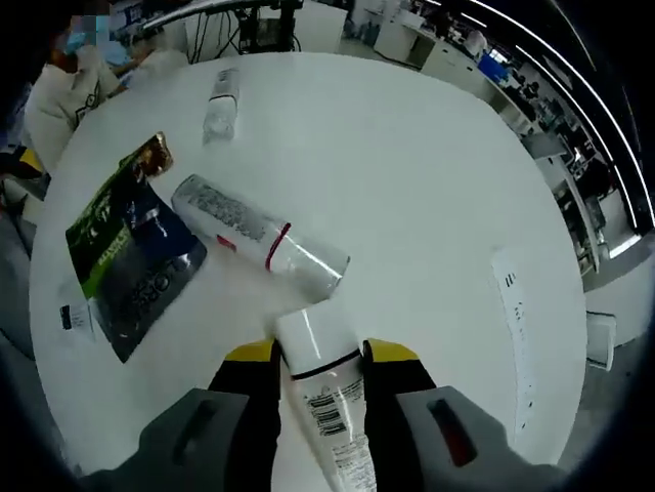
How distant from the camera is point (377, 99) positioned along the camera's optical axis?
0.833ft

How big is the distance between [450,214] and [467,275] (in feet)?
0.211

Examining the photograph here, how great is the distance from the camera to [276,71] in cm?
24.6

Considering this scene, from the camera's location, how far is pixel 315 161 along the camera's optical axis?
7.20 inches

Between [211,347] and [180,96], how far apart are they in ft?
1.013

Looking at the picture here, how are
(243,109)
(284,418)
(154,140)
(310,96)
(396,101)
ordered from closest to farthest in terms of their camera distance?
(284,418)
(154,140)
(243,109)
(310,96)
(396,101)

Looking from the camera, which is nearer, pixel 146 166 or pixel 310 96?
pixel 146 166

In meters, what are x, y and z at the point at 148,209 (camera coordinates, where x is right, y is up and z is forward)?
(-0.140, 0.030, 0.131)

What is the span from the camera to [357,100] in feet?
0.790

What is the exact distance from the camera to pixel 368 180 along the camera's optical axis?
0.610 feet

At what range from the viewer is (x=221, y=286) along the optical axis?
130 mm

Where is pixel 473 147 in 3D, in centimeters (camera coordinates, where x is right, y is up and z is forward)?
(25.4, 16.8, 27.2)

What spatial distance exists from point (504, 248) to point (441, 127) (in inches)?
8.08

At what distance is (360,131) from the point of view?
0.213 m

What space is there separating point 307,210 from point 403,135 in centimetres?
16.9

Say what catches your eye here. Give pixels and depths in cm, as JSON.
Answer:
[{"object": "white tube", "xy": [328, 395], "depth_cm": 10.3}]

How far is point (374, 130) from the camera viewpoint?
0.719 ft
